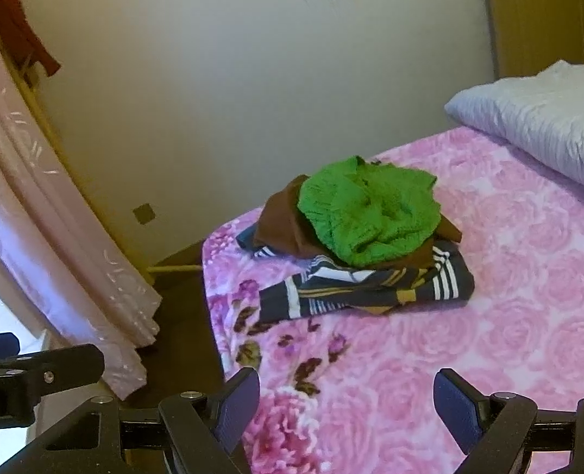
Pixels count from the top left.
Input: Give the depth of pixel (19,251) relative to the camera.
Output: 927 millimetres
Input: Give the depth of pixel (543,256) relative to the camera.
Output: 643 millimetres
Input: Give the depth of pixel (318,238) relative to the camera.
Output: 785 millimetres
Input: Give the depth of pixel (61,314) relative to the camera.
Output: 1066 millimetres
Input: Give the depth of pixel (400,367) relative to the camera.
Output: 567 millimetres
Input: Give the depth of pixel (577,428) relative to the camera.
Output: 62 millimetres
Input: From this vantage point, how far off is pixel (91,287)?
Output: 1264 millimetres
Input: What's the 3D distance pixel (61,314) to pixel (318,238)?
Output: 829 millimetres
